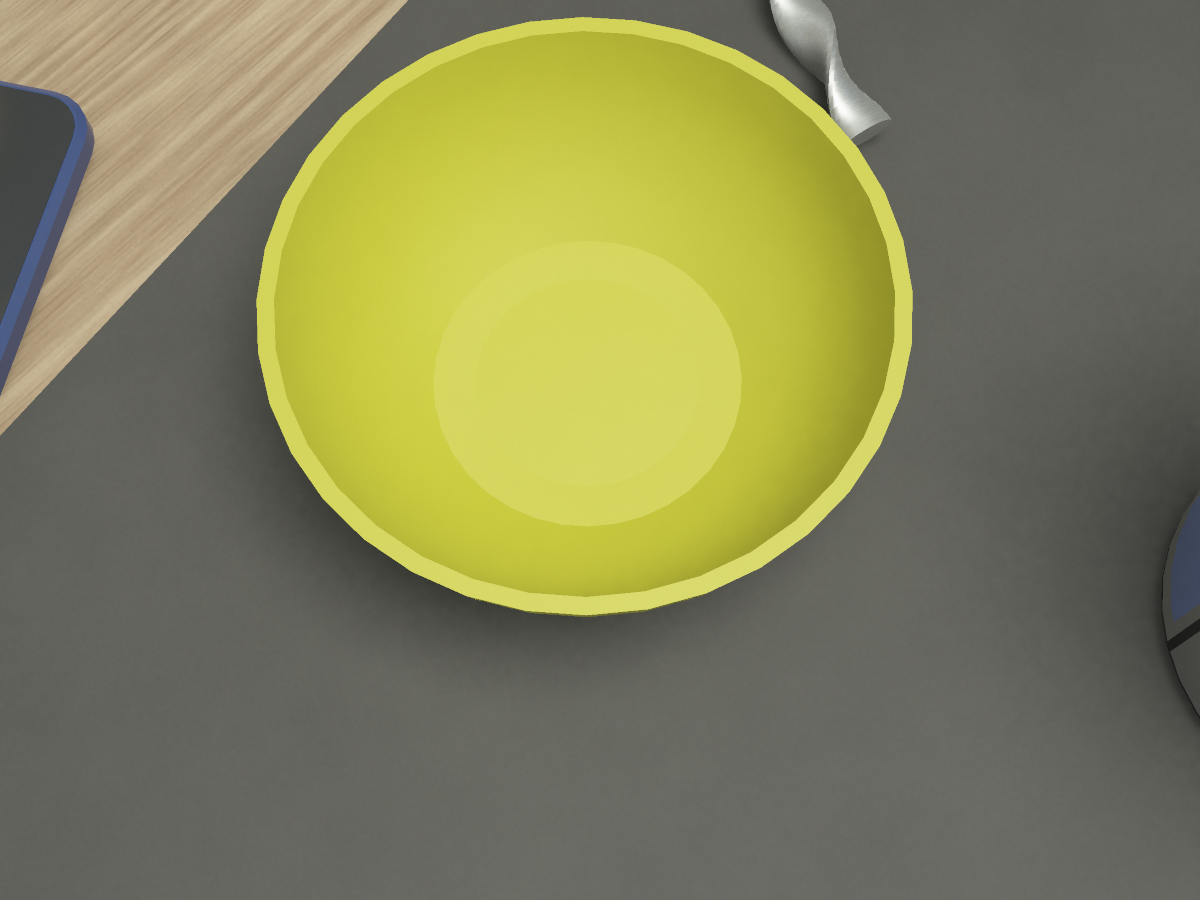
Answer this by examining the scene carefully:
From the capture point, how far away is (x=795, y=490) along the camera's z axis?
0.284 metres

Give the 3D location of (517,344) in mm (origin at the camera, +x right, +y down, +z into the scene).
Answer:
(-16, -21, 315)

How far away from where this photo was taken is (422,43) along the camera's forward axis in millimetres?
344

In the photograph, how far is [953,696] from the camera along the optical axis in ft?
0.968

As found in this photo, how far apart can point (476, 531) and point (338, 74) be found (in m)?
0.111

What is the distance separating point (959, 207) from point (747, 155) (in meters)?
0.052

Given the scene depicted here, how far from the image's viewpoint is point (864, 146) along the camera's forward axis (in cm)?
33.4

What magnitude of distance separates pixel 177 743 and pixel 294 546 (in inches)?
1.65

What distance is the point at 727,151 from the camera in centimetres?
30.7

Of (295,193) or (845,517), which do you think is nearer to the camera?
(295,193)

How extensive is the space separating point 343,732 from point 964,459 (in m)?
0.128

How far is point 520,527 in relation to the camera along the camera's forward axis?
299 mm

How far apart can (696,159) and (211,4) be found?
4.57 inches

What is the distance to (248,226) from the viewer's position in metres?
0.329

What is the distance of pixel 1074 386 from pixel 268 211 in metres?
0.166

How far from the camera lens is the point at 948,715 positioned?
294 millimetres

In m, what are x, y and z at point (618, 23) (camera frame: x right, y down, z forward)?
(0.003, -0.078, 0.295)

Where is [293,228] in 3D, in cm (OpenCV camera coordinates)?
(-5.4, -3.9, 28.3)

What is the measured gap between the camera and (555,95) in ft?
1.006

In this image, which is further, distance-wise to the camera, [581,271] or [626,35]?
[581,271]

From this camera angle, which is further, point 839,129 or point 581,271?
point 581,271
